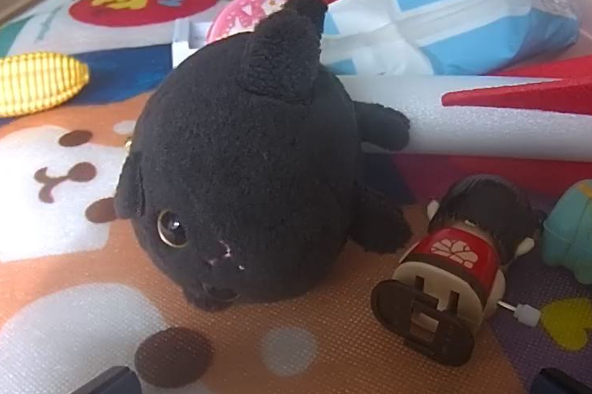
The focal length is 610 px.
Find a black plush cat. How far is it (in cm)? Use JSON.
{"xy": [244, 175], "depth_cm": 15.1}
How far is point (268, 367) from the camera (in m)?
0.163
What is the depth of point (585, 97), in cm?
18.6
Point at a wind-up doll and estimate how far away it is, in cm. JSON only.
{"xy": [454, 263], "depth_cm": 15.6}
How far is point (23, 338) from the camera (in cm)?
16.8
